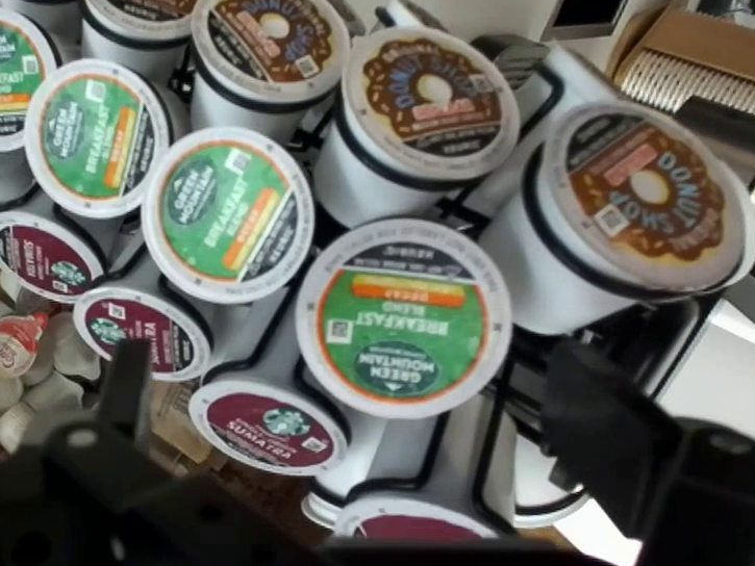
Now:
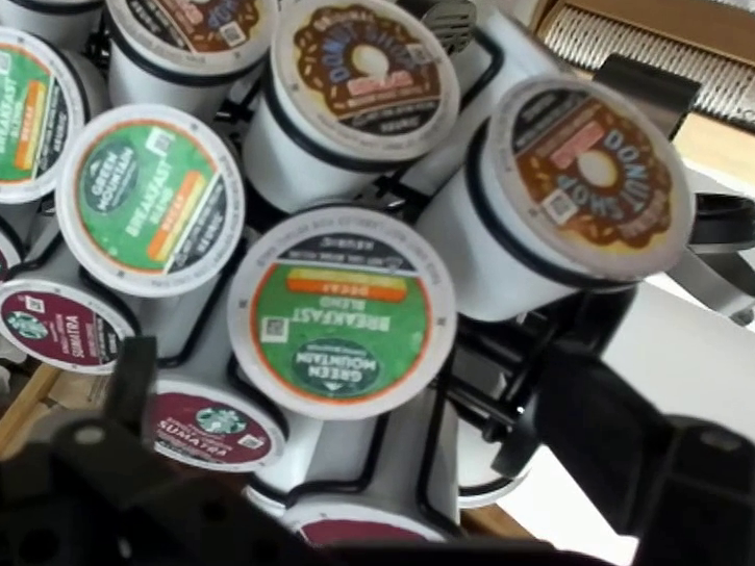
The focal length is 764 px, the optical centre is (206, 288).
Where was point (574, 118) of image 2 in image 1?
[627, 140]
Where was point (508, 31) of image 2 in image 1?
[568, 63]
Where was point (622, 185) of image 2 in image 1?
[674, 203]
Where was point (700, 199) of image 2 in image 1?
out of view
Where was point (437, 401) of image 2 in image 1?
[495, 410]
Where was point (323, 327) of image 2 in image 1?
[385, 330]
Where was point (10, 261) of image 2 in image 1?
[94, 274]
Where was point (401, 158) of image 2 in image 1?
[462, 177]
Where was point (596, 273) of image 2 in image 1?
[647, 283]
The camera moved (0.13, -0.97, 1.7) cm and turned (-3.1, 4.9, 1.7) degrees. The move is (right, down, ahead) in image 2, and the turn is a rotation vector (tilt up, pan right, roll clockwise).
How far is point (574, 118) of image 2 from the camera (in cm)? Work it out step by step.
Match in image 1: (627, 140)
Lens distortion: small
Corrected for the turn = (627, 140) rotated by (3.1, -4.9, -1.7) degrees = (545, 93)
Disparity in x = 545 - 574 = -29 px
Pixels from centre = 545 - 206 = 339 px
Depth = (focal length × move right - pixels from centre × move ahead) / disparity = (764 × 0.13 - 339 × 1.7) / (-29) = (99.32 - 576.3) / (-29) = -476.98 / (-29) = 16.4 cm
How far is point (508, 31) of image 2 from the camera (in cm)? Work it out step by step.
Match in image 1: (568, 63)
Lens distortion: small
Corrected for the turn = (568, 63) rotated by (3.1, -4.9, -1.7) degrees = (489, 17)
Disparity in x = 489 - 508 = -19 px
Pixels from centre = 489 - 206 = 283 px
Depth = (focal length × move right - pixels from centre × move ahead) / disparity = (764 × 0.13 - 283 × 1.7) / (-19) = (99.32 - 481.1) / (-19) = -381.78 / (-19) = 20.1 cm
